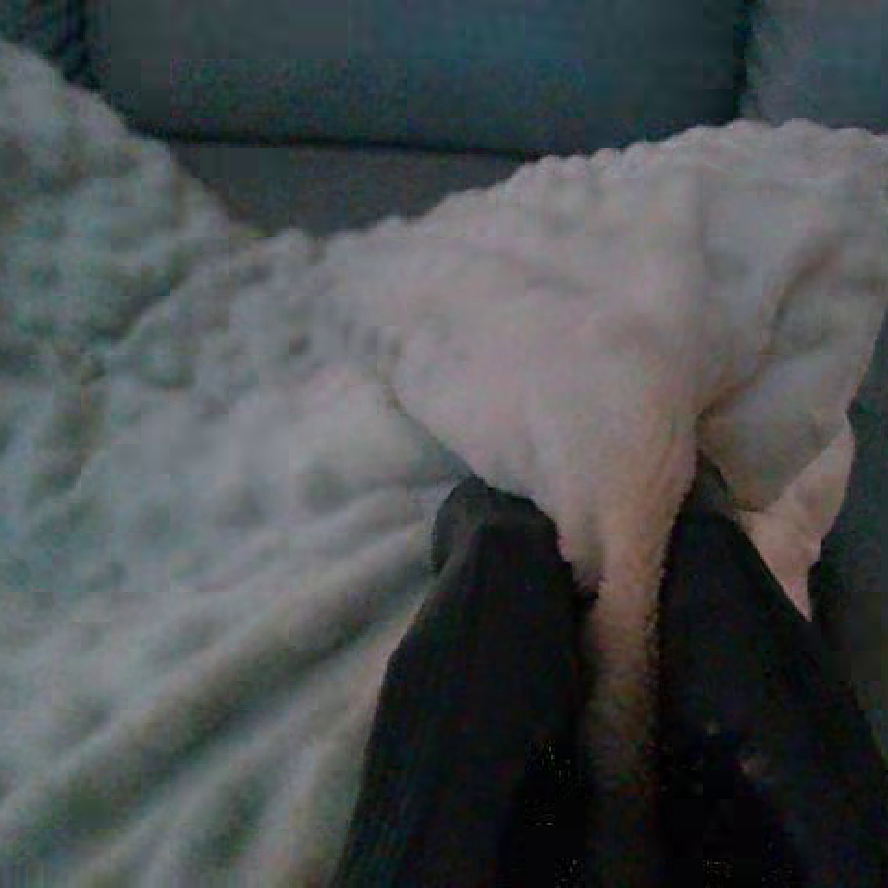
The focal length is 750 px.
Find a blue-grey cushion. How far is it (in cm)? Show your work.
Pixel: (498, 74)
Edge pixels: (100, 76), (733, 76)
Span in pixels = 733 - 100 = 633 px
True span ~ 49.5 cm
Depth = focal length * true span / span in pixels = 750 * 49.5 / 633 = 58.6 cm
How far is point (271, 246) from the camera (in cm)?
17.1
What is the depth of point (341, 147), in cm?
58.6
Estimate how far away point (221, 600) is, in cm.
10.1
